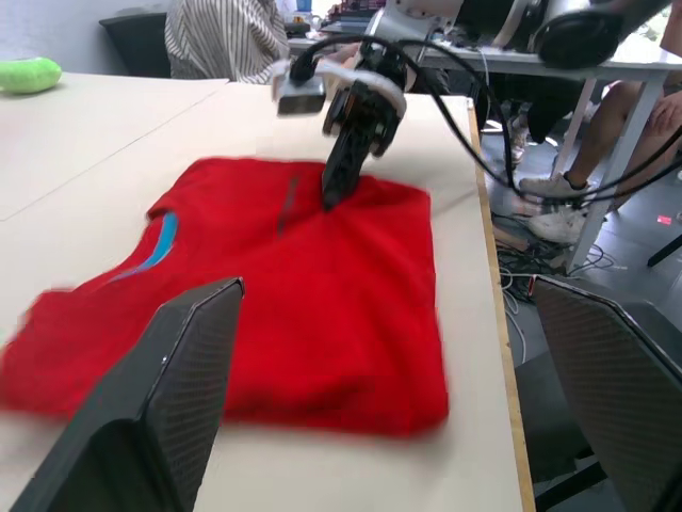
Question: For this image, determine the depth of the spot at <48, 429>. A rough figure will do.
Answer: about 19 centimeters

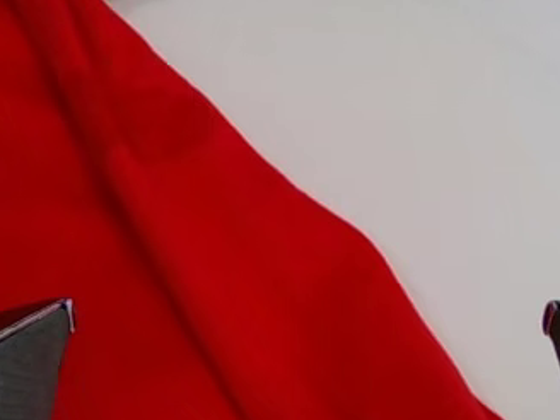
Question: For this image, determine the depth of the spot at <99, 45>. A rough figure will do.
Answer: about 25 centimeters

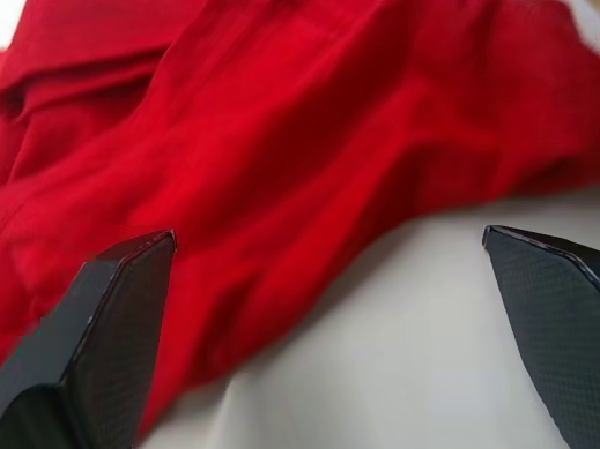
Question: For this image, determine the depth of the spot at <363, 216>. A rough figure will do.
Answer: about 11 centimeters

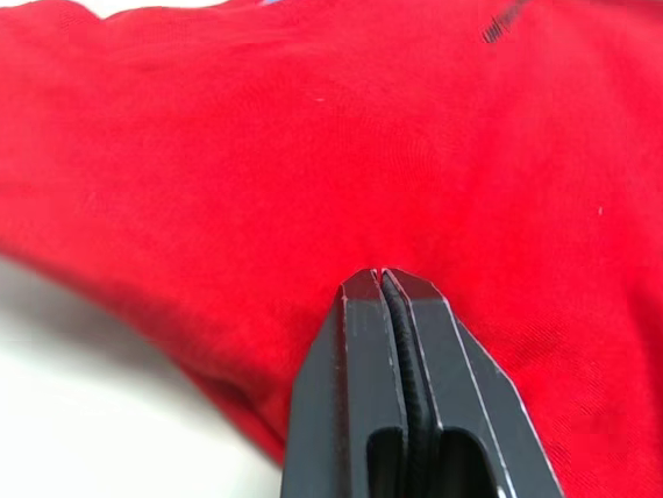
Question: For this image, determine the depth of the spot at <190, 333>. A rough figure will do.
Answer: about 9 centimeters

